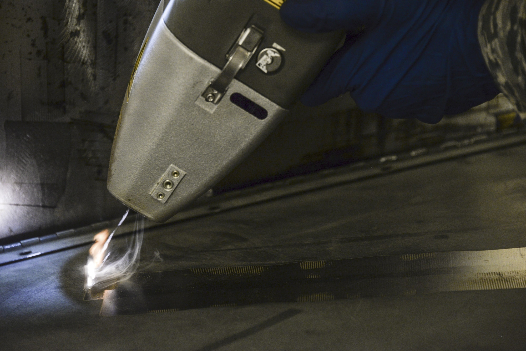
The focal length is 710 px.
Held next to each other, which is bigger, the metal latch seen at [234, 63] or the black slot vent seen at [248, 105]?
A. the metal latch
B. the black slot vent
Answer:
A
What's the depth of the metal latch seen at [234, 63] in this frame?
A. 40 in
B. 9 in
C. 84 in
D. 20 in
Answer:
D
